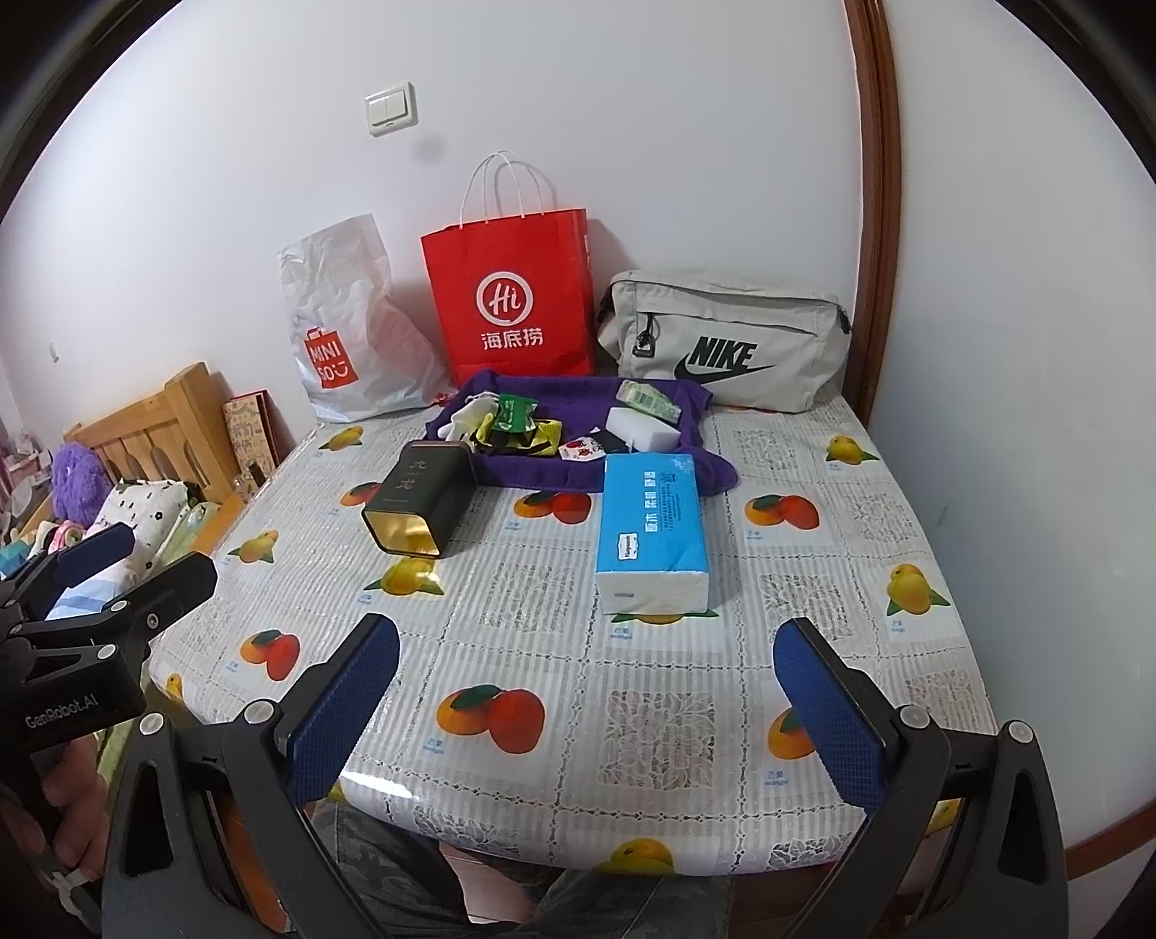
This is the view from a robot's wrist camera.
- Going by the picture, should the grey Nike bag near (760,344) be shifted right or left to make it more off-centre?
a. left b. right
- b
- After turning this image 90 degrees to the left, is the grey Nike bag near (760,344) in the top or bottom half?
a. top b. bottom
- a
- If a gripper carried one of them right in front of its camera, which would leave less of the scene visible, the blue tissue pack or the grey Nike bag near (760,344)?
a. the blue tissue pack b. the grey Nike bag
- b
